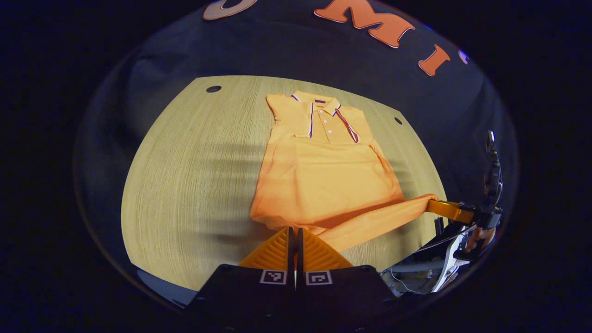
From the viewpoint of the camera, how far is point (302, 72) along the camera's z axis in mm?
484

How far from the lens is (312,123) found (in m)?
0.392

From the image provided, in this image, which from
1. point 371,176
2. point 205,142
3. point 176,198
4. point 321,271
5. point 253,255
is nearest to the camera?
point 321,271

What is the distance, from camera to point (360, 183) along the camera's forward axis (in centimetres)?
32.8

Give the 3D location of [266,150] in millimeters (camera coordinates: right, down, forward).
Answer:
(-63, -49, 311)

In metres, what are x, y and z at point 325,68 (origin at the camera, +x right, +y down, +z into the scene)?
(0.122, -0.472, 0.459)

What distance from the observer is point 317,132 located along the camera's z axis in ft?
1.243

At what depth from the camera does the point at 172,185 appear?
0.218m

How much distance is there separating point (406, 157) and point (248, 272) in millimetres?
608

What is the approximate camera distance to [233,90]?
0.406m

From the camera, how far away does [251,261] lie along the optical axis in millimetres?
85

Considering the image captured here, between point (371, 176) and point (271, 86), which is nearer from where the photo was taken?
point (371, 176)

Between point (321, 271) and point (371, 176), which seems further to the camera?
point (371, 176)

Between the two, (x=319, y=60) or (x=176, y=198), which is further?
(x=319, y=60)

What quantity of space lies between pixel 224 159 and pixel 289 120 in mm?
200

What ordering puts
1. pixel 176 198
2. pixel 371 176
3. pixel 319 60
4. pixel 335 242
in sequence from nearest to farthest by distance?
pixel 335 242, pixel 176 198, pixel 371 176, pixel 319 60

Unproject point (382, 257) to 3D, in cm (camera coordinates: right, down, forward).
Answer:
(20.2, 23.2, 24.1)

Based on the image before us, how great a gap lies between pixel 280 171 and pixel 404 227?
36.9cm

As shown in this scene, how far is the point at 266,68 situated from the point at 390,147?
58.7 centimetres

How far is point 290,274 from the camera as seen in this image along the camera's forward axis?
72 mm

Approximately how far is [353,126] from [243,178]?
0.383 meters

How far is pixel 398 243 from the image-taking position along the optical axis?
267 mm

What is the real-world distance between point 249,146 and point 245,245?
22.7cm
